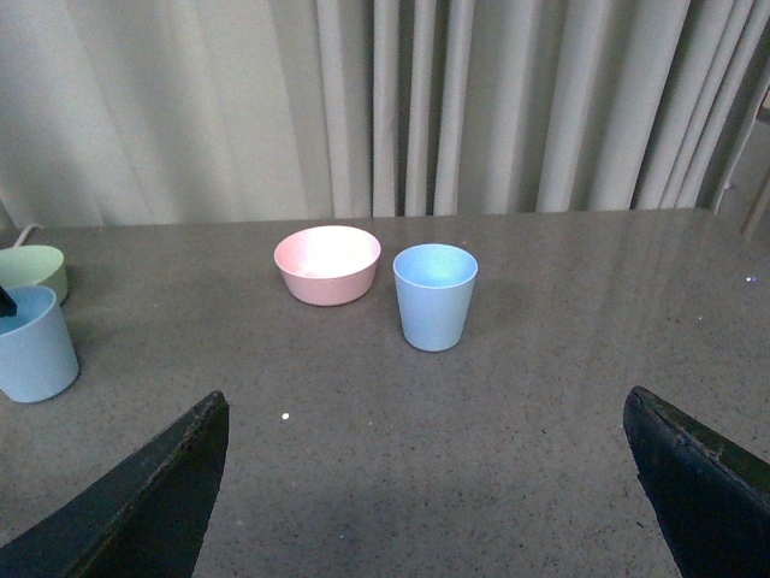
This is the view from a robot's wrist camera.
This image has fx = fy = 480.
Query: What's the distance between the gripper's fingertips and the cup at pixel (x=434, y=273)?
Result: Something like 14.8 inches.
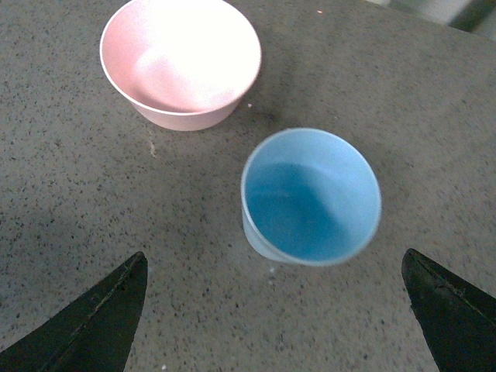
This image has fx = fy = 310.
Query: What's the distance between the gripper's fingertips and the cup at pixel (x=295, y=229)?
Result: Something like 5.2 inches.
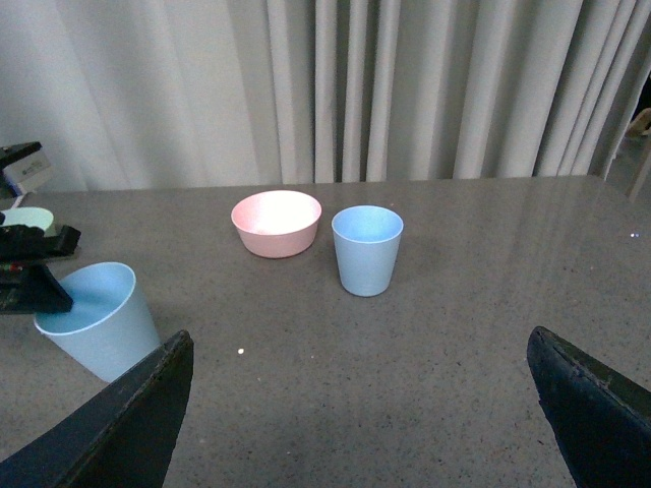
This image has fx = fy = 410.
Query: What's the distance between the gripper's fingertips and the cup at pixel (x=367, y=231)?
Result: Something like 14.7 inches.
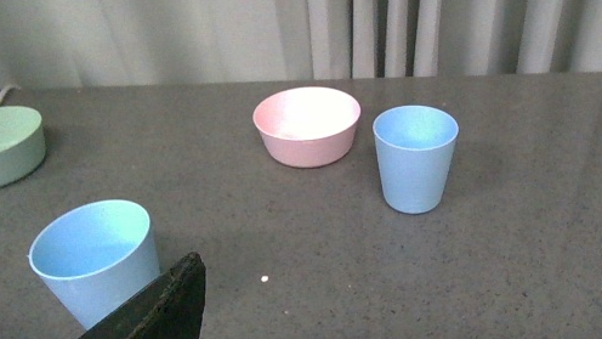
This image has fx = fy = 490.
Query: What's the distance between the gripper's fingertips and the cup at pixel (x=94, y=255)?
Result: Something like 13.2 inches.
